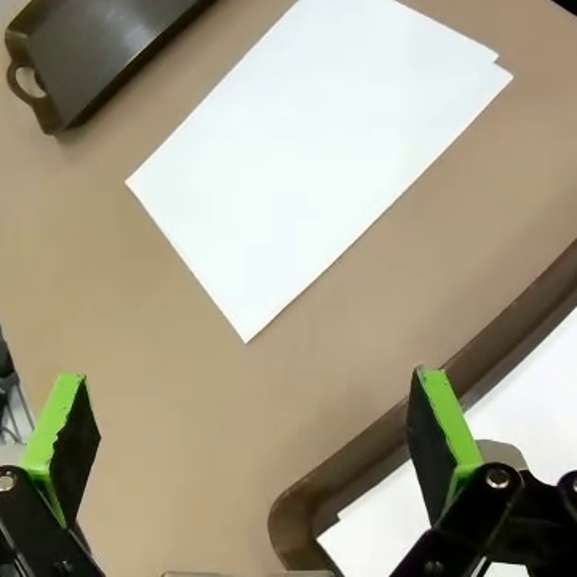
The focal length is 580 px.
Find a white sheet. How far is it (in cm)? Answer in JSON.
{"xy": [357, 90], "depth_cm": 47.6}
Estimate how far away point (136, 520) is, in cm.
41.4
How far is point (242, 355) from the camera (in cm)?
43.1
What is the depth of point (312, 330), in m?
0.41
